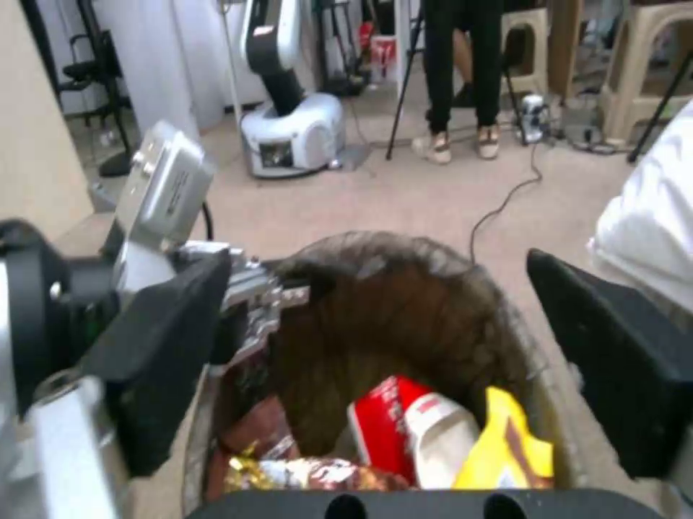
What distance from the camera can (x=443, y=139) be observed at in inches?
71.22

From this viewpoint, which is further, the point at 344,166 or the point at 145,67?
the point at 145,67

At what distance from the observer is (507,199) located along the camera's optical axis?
56.72 inches

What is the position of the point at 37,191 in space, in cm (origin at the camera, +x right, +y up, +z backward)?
(-143.1, 23.4, -160.3)

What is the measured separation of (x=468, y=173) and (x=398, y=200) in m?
0.397

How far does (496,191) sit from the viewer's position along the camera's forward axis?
1.523m

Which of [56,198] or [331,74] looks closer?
[56,198]

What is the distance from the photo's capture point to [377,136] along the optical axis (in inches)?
89.33

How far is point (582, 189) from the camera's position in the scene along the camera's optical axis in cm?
143.2

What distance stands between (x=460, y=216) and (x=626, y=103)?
3.389 feet

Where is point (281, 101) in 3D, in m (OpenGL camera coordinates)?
(-0.367, 0.641, -1.910)

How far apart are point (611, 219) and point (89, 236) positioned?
2.022 m

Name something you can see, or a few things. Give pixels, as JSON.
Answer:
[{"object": "yellow wrapper", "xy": [506, 447]}, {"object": "brown shiny wrapper", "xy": [303, 473]}, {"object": "red-and-white packet", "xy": [404, 432]}]

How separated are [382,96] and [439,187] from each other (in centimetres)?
165.0

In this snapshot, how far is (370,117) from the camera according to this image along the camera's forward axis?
102.11 inches

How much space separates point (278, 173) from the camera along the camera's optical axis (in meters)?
1.909

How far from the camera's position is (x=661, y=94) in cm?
167.8

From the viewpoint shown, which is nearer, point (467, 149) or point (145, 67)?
point (467, 149)
